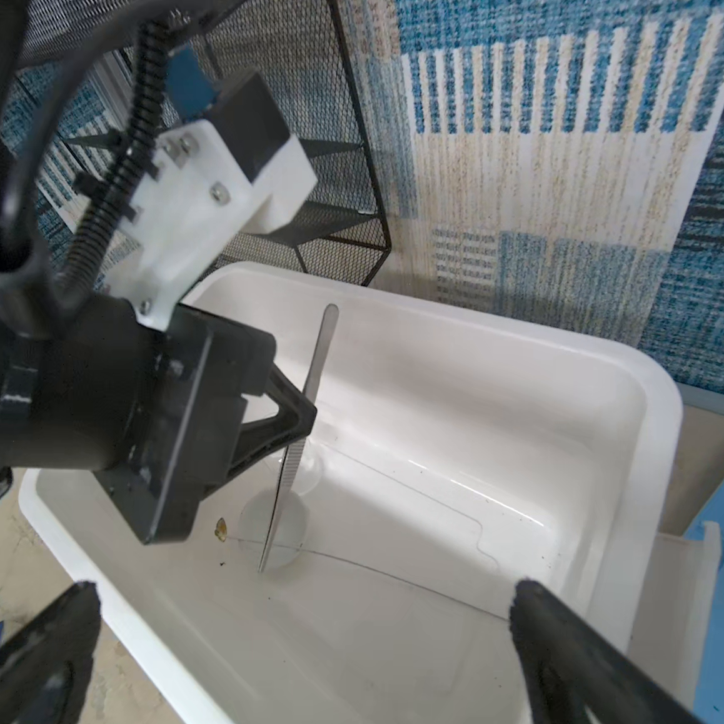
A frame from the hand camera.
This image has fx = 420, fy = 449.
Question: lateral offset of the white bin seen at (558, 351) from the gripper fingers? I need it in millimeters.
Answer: right by 134mm

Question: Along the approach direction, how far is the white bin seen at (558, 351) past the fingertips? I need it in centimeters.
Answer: around 13.9cm

